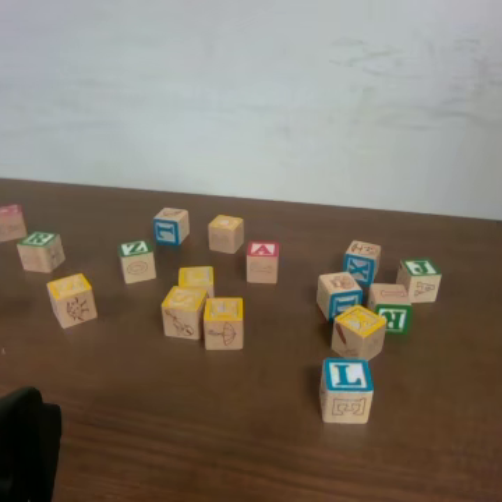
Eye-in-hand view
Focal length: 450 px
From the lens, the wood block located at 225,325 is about 35 cm away.
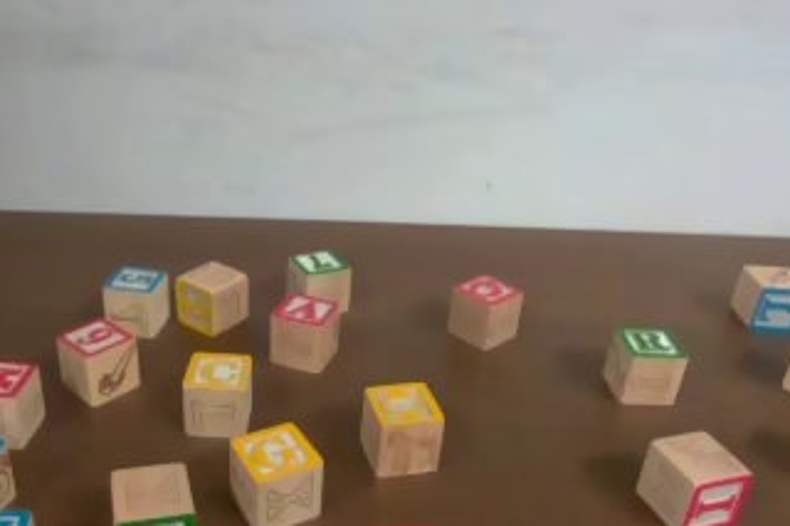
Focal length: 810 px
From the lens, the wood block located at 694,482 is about 33 cm away.
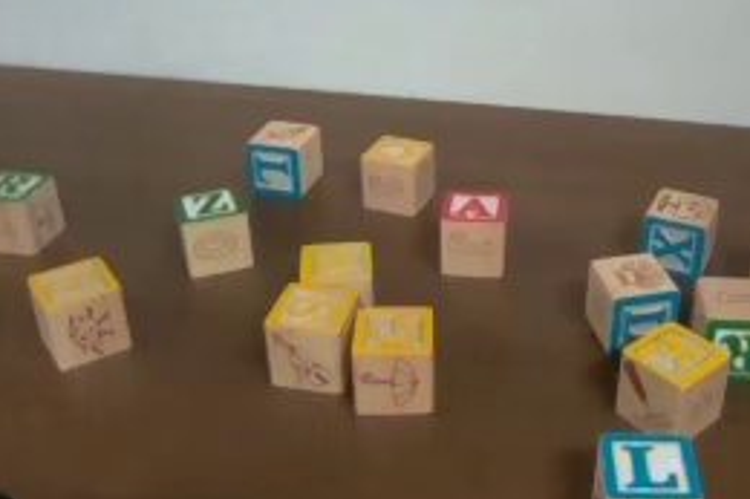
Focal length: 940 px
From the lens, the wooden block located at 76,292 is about 38 cm away.
